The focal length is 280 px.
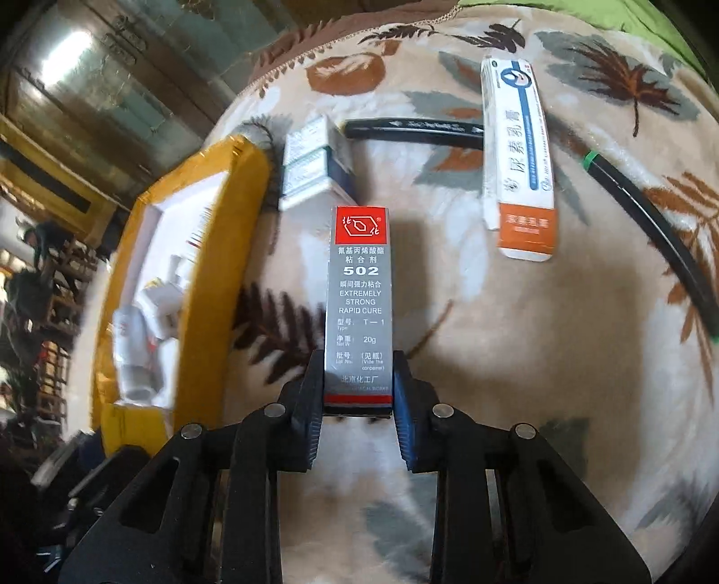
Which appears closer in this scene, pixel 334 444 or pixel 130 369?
pixel 334 444

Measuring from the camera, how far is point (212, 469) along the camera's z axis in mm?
61

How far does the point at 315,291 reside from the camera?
6.36 inches

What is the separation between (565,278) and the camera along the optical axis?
108 mm

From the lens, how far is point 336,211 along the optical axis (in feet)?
0.420

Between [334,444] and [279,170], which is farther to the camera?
[279,170]

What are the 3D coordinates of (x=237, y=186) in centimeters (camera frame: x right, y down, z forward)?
(-8.6, -7.8, 17.7)

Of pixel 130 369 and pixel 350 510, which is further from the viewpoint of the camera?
pixel 130 369

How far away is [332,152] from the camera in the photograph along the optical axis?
149mm

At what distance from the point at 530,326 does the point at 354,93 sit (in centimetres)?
23.3

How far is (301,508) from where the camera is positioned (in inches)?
4.72

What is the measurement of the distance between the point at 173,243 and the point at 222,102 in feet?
3.635

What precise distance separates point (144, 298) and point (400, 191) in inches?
8.07

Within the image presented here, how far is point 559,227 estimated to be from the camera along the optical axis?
0.115m

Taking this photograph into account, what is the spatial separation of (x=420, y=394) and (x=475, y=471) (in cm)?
3.7

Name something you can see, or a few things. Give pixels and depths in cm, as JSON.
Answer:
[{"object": "leaf-print blanket", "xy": [516, 359], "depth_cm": 10.9}, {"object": "white-and-orange ointment carton", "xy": [516, 157], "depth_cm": 10.8}, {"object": "small white-and-green box", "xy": [314, 165], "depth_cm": 14.5}]

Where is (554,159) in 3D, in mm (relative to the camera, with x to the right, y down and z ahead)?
(122, -83, 124)

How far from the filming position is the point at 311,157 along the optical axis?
0.150m
